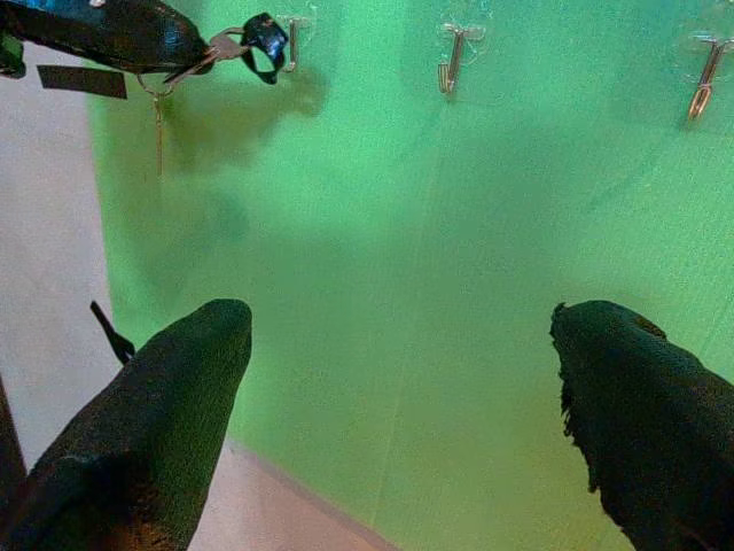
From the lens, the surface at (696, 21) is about 14.3 cm away.
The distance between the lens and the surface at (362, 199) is 22.8 cm.
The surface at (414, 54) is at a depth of 19.3 cm.
